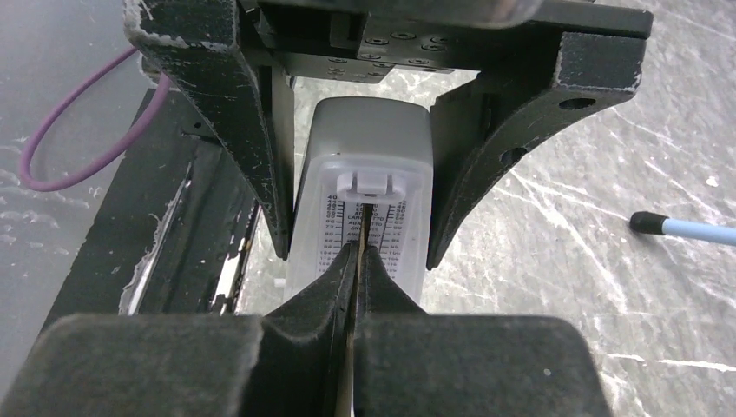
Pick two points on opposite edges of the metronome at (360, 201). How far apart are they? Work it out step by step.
True size ≈ 4.5 cm
Edge pixels: (298, 195), (431, 208)
Size in the image = √((431 - 298)² + (208 - 195)²) = 134 px
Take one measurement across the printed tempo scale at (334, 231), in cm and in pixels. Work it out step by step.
True size ≈ 4.5 cm
Edge pixels: (299, 196), (430, 208)
Size in the image = √((430 - 299)² + (208 - 196)²) = 132 px
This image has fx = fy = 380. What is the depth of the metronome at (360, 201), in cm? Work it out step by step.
Distance = focal length × true size / size in the image = 380 × 4.5 / 134 = 12.8 cm
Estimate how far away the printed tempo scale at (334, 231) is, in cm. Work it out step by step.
Distance = focal length × true size / size in the image = 380 × 4.5 / 132 = 13.0 cm
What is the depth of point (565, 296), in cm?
30.8
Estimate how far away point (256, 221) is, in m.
0.311
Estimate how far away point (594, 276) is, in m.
0.319
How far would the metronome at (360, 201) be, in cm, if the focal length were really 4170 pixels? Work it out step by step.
Distance = focal length × true size / size in the image = 4170 × 4.5 / 134 = 140.0 cm
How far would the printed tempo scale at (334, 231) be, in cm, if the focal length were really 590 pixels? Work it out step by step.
Distance = focal length × true size / size in the image = 590 × 4.5 / 132 = 20.1 cm
